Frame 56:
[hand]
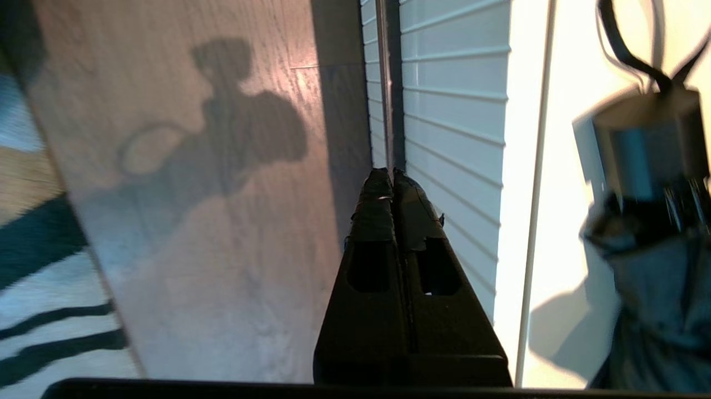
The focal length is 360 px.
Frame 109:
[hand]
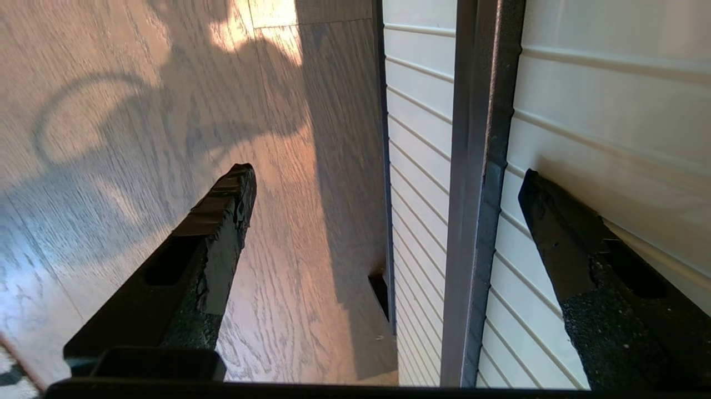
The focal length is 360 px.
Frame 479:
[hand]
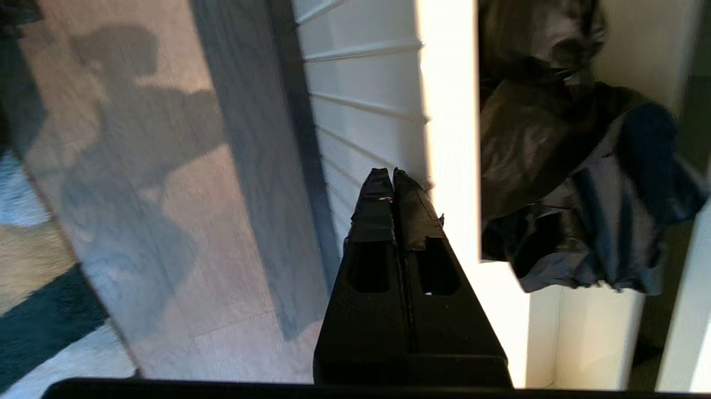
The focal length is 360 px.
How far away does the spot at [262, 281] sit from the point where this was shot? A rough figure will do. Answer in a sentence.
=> The spot at [262, 281] sits about 559 mm away.
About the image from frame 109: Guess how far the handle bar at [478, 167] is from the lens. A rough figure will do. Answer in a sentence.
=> I'd estimate 144 mm.
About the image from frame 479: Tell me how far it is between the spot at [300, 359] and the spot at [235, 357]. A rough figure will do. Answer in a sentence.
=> They're about 115 mm apart.
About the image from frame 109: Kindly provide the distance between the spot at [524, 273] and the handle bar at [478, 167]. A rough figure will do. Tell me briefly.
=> Roughly 48 mm in a straight line.
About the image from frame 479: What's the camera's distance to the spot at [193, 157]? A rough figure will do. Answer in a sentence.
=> That's 466 mm.
